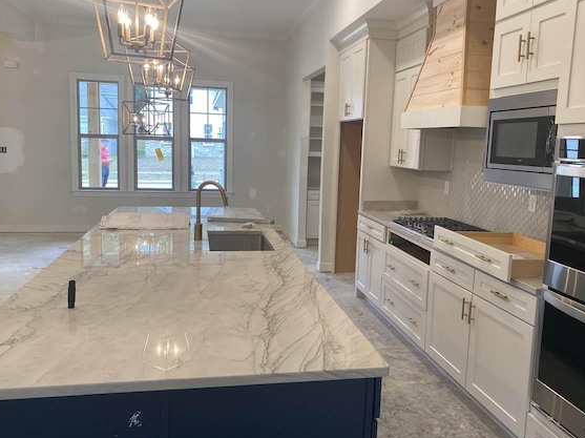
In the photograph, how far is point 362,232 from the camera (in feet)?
15.0

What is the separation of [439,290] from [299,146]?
13.9 ft

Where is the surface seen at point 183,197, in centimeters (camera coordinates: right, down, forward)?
(-174, -34, 793)

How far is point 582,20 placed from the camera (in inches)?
78.4

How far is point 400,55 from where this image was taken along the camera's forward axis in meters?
4.52

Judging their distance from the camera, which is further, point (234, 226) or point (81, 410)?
point (234, 226)

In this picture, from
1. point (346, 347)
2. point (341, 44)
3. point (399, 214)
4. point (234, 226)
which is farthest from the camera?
point (341, 44)

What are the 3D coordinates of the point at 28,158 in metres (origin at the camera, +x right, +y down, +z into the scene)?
(-3.95, -0.91, 7.50)

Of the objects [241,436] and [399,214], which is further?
[399,214]

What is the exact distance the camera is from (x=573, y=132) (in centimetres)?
205

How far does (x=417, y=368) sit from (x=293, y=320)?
202 cm

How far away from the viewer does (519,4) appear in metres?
2.56

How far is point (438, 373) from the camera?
3252 mm

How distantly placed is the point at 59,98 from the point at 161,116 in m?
1.63

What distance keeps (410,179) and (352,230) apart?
124cm

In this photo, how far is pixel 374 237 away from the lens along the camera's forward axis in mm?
4311

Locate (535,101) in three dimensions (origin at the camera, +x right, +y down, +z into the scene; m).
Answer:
(1.23, -0.60, 2.49)

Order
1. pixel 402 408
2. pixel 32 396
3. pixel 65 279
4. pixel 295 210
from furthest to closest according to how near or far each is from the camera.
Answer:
pixel 295 210 > pixel 402 408 > pixel 65 279 > pixel 32 396

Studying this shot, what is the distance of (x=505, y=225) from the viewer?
10.7 feet

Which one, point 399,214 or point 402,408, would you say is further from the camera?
point 399,214

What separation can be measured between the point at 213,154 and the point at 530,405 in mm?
6479

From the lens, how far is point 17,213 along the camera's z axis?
24.9ft

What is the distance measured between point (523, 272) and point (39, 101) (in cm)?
729
